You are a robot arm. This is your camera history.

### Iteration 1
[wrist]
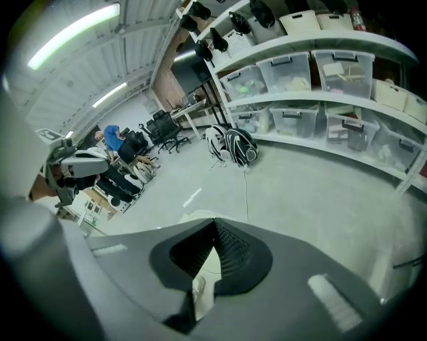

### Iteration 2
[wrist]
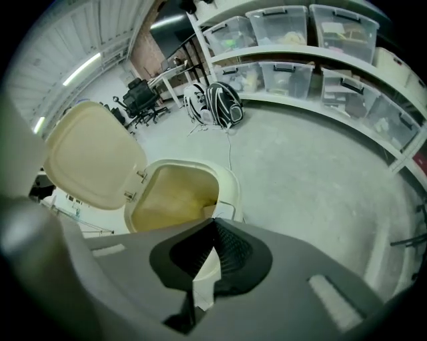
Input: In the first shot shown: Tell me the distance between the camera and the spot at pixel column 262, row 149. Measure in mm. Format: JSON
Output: {"answer_mm": 1175}
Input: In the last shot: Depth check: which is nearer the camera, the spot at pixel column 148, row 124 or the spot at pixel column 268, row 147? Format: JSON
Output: {"answer": "spot at pixel column 268, row 147"}
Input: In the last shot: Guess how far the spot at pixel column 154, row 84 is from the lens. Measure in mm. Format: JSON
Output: {"answer_mm": 1674}
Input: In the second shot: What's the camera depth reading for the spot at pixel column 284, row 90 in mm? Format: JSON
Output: {"answer_mm": 610}
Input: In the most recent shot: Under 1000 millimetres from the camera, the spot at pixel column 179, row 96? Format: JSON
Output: {"answer": false}
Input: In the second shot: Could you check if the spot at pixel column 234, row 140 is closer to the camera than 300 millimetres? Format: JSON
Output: {"answer": false}
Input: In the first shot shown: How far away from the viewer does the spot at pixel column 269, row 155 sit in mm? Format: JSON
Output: {"answer_mm": 1044}
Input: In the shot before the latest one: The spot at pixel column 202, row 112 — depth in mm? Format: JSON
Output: {"answer_mm": 2492}
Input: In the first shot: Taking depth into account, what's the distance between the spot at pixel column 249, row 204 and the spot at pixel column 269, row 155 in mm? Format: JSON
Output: {"answer_mm": 619}
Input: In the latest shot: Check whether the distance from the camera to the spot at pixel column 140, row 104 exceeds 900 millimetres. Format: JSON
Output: {"answer": true}
